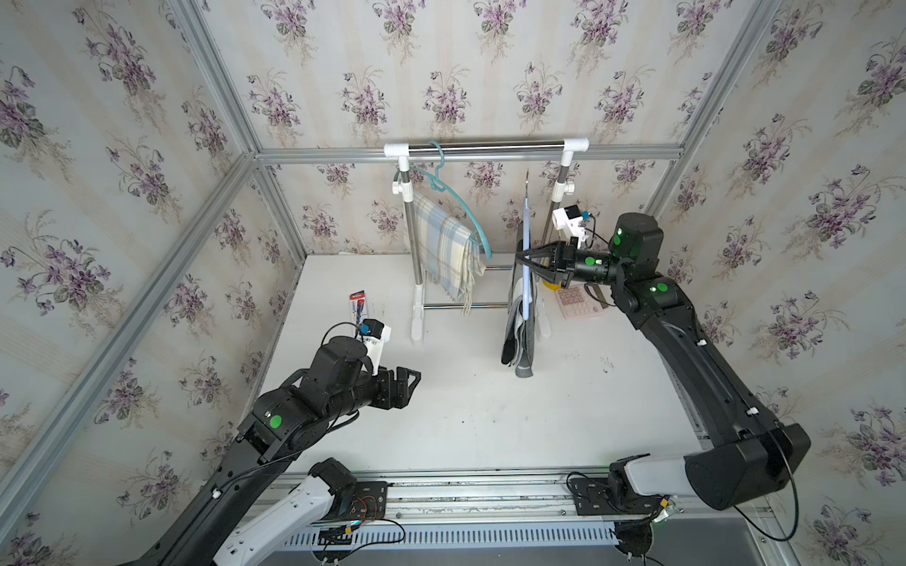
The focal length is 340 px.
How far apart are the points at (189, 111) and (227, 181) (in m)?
0.158
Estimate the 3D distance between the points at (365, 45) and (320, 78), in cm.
14.1
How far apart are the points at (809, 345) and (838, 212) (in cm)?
25.4
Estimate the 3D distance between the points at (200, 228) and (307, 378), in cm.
49.2
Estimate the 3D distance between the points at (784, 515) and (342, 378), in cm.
94.0
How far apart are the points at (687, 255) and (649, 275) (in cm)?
58.3
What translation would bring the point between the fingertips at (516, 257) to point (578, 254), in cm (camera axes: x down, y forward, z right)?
-0.2, -4.6, 9.8
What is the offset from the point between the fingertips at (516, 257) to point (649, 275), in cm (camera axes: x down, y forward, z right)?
3.6, -8.5, 19.8
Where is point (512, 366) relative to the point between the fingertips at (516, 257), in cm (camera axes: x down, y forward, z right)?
23.6, 14.8, 1.6
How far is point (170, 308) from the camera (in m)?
0.701
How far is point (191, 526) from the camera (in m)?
0.389
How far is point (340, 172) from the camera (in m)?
1.042
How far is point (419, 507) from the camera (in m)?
0.742
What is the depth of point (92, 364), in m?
0.530
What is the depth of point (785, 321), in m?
0.723
